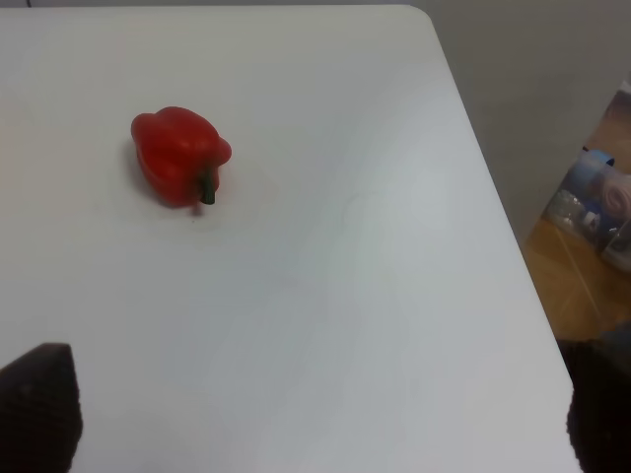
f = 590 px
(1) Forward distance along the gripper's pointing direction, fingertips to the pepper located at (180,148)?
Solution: 29.2 centimetres
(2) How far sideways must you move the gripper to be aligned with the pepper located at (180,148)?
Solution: 9.2 centimetres to the left
